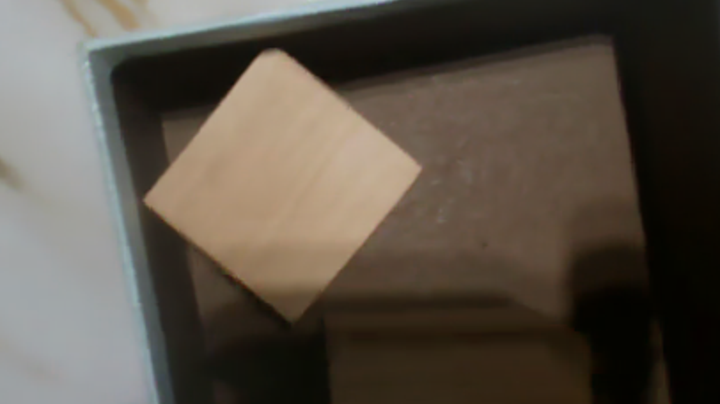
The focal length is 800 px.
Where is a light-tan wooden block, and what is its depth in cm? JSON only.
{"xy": [279, 190], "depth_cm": 19.3}
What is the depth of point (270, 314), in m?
0.246
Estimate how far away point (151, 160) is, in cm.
21.5
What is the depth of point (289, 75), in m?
0.191
